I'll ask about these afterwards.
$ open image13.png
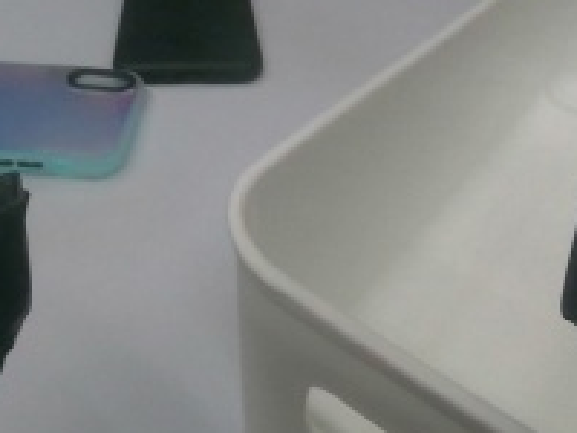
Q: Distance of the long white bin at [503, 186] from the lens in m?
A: about 0.270 metres
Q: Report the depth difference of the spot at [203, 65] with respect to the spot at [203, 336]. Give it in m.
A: about 0.103 metres
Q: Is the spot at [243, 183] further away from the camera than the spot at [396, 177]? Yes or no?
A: no
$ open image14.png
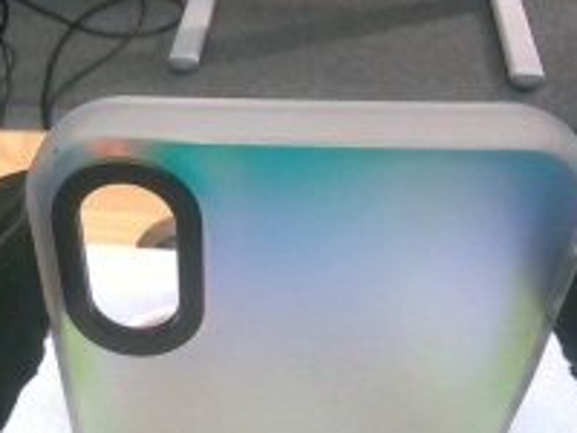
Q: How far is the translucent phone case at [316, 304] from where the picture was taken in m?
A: about 0.077 metres
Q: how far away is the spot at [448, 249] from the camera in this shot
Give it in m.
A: about 0.075 metres
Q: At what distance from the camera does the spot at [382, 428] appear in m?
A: about 0.090 metres
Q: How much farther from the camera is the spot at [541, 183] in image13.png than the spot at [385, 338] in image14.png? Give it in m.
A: 0.193 metres
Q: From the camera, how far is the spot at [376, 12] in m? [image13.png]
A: about 0.383 metres
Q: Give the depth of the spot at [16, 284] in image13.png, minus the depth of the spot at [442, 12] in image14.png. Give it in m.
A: -1.461 metres
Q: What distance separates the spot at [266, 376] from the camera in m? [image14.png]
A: about 0.083 metres
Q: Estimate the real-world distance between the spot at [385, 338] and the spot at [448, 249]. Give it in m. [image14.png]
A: about 0.015 metres
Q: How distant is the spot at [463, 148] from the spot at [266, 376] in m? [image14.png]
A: about 0.038 metres
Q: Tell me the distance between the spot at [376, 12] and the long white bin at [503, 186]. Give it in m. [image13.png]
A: about 0.163 metres
